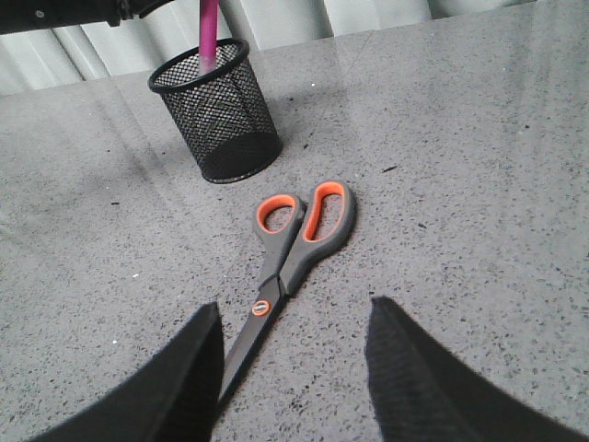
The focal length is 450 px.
**would 300 millimetres of forward travel leave the gripper short of the scissors**
No

